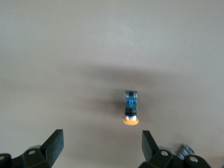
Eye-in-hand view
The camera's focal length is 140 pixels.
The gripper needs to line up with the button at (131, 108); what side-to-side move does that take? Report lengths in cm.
Right by 5.7 centimeters

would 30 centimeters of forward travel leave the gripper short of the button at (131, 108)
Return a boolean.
False

